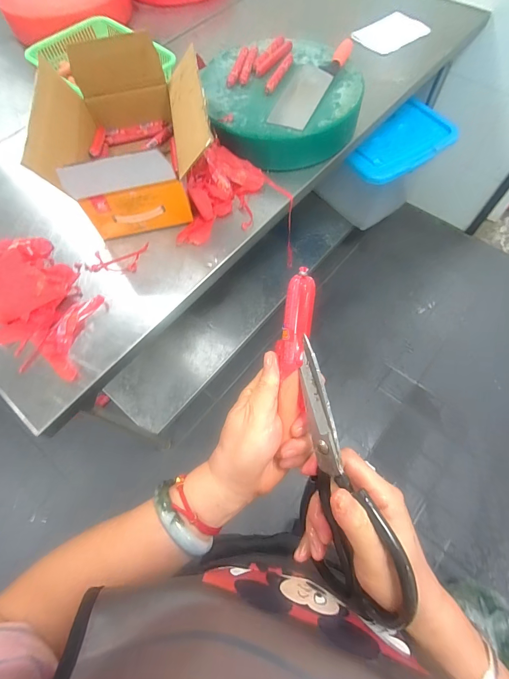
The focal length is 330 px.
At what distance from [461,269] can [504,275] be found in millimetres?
195

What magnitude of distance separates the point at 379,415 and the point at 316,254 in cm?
72.1

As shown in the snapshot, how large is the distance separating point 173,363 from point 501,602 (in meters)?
1.223

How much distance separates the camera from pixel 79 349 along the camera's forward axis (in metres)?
0.633

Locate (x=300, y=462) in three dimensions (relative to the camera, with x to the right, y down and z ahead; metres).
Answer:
(0.040, 0.107, 0.287)

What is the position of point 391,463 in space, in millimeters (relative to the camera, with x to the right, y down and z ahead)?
(511, 463, 1236)

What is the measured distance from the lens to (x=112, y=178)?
599 millimetres

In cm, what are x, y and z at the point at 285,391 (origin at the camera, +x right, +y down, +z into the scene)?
(2.6, 4.3, 27.5)

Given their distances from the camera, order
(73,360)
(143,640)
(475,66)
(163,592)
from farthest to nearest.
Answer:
(475,66) > (73,360) > (163,592) > (143,640)

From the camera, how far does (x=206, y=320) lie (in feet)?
4.207

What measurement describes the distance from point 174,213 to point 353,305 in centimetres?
109.3

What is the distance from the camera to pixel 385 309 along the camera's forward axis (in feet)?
5.122

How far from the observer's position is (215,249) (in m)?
0.717

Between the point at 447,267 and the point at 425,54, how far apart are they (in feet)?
2.829

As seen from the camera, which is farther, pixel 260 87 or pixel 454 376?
pixel 454 376

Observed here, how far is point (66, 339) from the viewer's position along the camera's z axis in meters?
0.632

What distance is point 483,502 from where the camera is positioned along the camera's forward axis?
3.887ft

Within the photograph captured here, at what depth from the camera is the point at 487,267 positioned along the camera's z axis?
1554 millimetres

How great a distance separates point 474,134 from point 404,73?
0.543 metres

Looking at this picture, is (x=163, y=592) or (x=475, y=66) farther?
(x=475, y=66)

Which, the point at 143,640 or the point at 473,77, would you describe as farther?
the point at 473,77

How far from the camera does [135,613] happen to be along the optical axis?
7.88 inches

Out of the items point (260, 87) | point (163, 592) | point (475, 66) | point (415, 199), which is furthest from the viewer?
point (415, 199)
